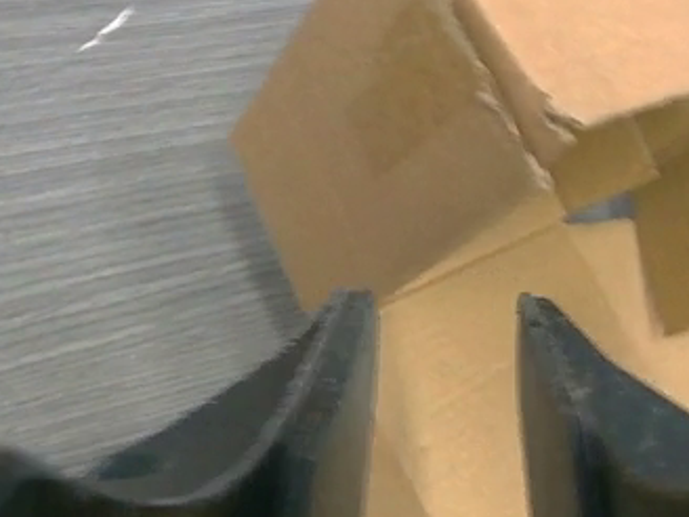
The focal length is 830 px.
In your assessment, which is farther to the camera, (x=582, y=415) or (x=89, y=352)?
(x=89, y=352)

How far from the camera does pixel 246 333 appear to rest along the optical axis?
10.35 inches

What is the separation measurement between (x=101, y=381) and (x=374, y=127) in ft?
0.403

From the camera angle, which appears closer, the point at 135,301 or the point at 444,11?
the point at 444,11

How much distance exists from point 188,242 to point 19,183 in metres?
0.054

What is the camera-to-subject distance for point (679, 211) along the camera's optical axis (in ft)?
0.825

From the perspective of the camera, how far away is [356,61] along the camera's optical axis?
0.589ft

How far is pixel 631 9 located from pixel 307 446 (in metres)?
0.125

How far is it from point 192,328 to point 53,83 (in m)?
0.097

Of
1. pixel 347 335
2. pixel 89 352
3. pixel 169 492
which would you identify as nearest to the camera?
pixel 169 492

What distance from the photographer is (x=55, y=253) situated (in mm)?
265

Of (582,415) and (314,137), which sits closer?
(582,415)

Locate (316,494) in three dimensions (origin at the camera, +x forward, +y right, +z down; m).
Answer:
(0.089, -0.003, 0.025)

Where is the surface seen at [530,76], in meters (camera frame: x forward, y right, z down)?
(0.145, 0.034, -0.033)

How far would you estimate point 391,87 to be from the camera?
0.172 metres

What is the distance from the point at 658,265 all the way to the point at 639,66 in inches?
4.83

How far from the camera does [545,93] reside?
5.66 inches

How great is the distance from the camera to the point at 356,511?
123 mm

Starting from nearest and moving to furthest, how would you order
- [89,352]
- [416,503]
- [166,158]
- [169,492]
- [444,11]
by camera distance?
[169,492], [444,11], [416,503], [89,352], [166,158]

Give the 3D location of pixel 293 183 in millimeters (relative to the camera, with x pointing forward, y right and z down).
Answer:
(212, -12, -19)

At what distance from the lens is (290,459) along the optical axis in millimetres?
81

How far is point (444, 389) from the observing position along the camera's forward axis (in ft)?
0.787
